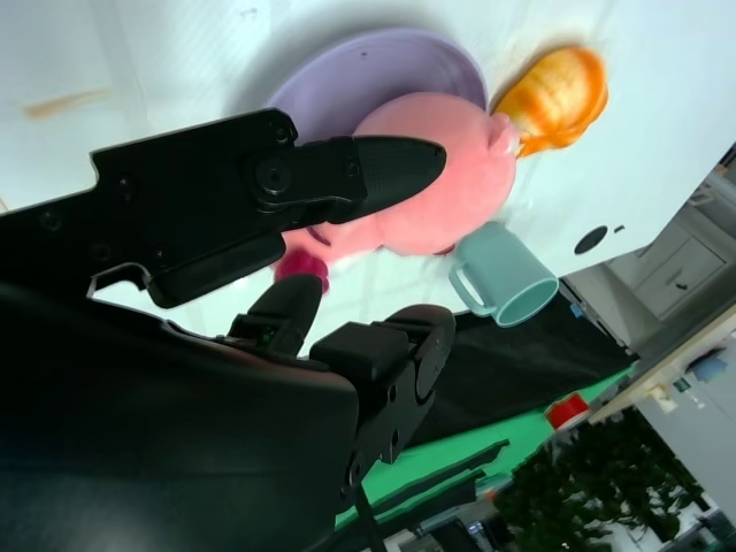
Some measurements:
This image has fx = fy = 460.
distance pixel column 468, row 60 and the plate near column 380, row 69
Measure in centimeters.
approximately 5.9 centimeters
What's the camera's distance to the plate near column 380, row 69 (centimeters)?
approximately 29.4 centimeters
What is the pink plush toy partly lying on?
A purple dish
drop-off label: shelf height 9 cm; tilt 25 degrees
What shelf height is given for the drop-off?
The shelf height given is 9 cm.
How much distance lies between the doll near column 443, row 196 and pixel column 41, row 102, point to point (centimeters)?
approximately 21.7 centimeters
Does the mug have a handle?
Yes, it does.
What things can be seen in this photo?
A pink plush toy, a purple dish, a pale teal mug, an orange and yellow bread-like item and black gripper parts are in view.
